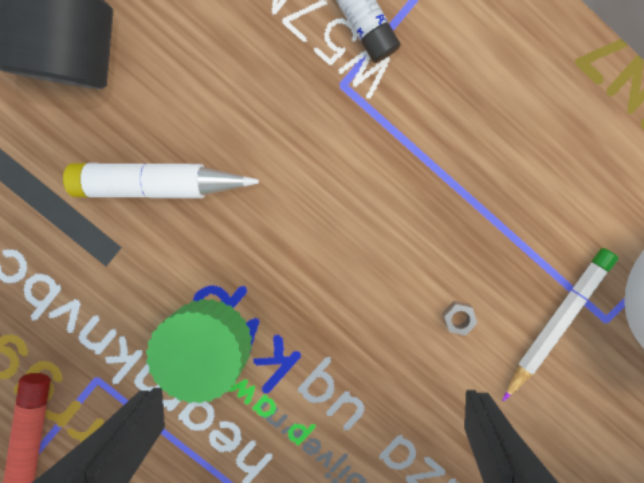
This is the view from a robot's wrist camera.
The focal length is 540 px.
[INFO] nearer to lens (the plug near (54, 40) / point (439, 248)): The plug near (54, 40).
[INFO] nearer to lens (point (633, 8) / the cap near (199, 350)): The cap near (199, 350).
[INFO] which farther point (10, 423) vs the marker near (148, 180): Point (10, 423).
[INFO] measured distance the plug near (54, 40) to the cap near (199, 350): 16 cm.
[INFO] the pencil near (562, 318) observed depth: 29 cm.
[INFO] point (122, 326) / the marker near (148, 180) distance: 9 cm.
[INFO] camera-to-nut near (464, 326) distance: 29 cm.
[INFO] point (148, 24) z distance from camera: 29 cm.
